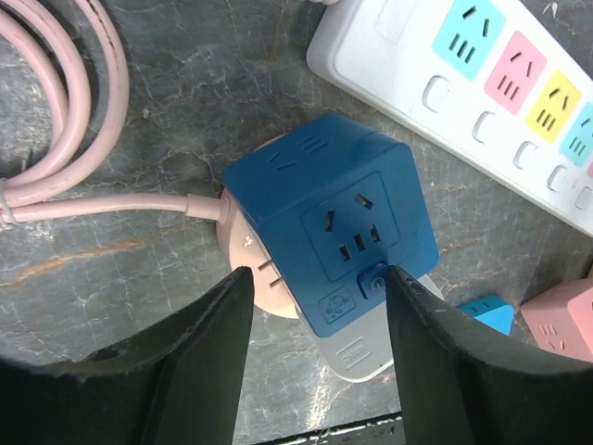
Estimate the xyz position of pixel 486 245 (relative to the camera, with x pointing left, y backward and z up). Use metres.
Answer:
(-0.149, -0.302, -0.018)

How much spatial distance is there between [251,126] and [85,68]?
0.238 ft

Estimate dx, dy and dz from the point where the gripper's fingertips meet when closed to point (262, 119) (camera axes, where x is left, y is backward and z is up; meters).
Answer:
(0.025, -0.051, 0.070)

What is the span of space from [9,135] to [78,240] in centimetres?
5.2

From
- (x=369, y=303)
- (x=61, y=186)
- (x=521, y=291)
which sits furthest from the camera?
(x=521, y=291)

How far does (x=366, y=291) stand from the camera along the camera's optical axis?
14.6 centimetres

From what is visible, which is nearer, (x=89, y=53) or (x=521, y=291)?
(x=89, y=53)

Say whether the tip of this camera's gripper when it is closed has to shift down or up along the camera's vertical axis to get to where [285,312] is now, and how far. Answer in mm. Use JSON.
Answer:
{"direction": "down", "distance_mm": 30}

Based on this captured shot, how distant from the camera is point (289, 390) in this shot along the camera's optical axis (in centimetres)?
28.8

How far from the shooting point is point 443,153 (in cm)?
24.9

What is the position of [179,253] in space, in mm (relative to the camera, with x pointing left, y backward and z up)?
(61, -214, -16)

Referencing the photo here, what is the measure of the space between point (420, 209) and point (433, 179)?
0.403 ft

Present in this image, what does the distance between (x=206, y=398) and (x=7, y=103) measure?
145 mm

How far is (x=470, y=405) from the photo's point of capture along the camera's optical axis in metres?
0.063

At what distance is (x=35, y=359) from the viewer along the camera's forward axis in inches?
8.27

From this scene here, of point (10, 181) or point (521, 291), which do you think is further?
point (521, 291)

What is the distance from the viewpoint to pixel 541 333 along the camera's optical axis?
34.0 cm

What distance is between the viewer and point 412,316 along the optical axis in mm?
101

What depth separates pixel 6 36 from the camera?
15.0cm

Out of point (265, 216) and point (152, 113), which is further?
point (152, 113)

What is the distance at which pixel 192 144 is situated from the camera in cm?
19.3

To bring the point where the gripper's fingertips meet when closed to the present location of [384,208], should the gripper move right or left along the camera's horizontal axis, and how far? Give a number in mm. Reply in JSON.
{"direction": "right", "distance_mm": 22}

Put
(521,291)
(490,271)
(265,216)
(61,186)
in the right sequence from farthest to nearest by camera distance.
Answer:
(521,291) > (490,271) > (61,186) > (265,216)

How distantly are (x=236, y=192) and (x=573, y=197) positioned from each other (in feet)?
0.815

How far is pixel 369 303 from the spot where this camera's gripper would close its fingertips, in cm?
2.3

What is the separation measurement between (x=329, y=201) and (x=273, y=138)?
0.084 m

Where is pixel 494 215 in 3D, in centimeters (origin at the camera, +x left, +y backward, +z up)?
(-14.9, -29.2, 0.5)
